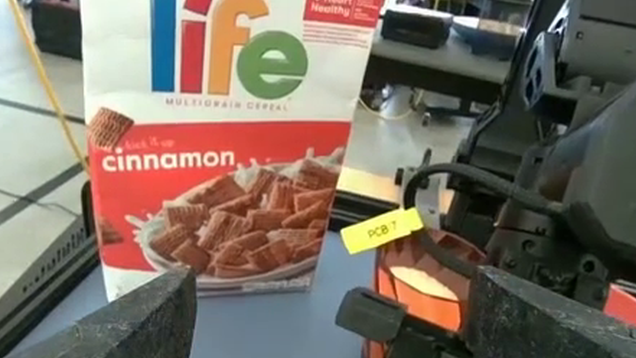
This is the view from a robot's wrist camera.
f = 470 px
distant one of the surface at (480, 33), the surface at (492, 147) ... surface at (480, 33)
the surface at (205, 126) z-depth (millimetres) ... 341
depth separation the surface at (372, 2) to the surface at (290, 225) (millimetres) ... 84
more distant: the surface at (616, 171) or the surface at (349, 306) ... surface at (349, 306)
